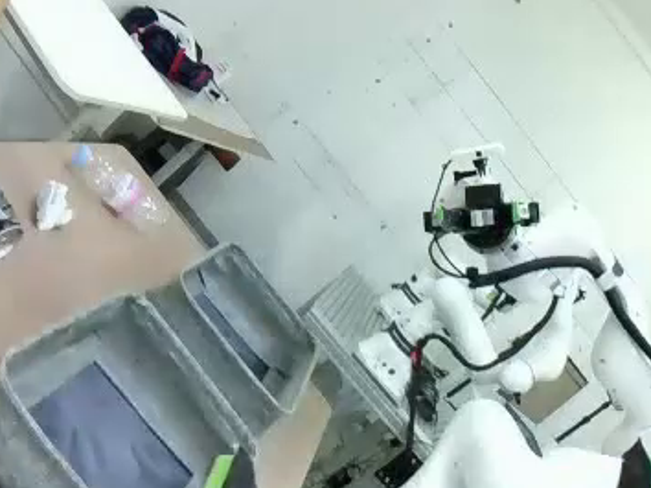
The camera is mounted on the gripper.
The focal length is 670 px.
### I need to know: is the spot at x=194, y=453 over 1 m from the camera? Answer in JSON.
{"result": false}

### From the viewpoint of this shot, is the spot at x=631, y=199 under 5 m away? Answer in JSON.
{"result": true}

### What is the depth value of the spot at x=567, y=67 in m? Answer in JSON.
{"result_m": 3.35}

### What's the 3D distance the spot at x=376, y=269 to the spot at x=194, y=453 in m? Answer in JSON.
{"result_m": 3.11}

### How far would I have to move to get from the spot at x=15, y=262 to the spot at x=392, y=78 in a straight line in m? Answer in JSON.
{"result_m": 3.15}

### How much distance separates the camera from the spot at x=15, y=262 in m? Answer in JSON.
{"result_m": 0.66}

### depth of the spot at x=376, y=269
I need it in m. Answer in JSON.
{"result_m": 3.76}

